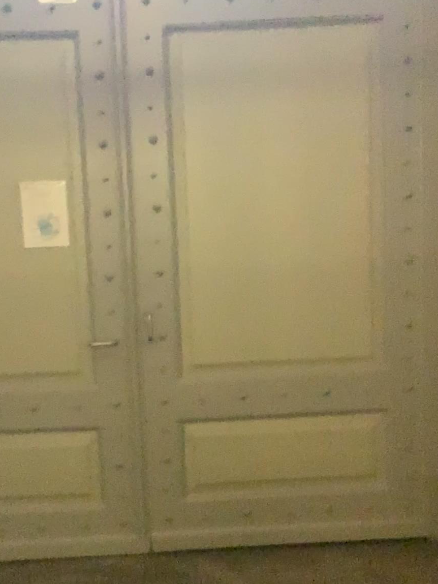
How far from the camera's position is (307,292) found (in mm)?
3926

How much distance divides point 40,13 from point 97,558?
255 cm

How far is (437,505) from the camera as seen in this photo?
399 centimetres

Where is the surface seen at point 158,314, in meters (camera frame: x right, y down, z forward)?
(-0.29, 0.11, 3.88)

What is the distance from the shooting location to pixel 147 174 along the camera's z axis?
3837 millimetres

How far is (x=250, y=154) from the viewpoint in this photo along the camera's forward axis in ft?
12.7

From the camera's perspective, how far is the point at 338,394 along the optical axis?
156 inches

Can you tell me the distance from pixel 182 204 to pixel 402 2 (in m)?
1.36

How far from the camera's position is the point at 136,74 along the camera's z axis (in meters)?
3.80

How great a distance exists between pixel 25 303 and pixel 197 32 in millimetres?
1480

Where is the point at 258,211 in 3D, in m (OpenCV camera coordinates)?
(0.18, -0.38, 3.89)

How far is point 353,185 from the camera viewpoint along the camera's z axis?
12.8 feet

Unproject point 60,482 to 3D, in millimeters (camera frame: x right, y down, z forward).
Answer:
(-773, 926, 3906)

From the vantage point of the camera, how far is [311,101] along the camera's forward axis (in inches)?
152

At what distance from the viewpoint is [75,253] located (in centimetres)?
384

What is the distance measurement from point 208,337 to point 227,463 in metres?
0.62
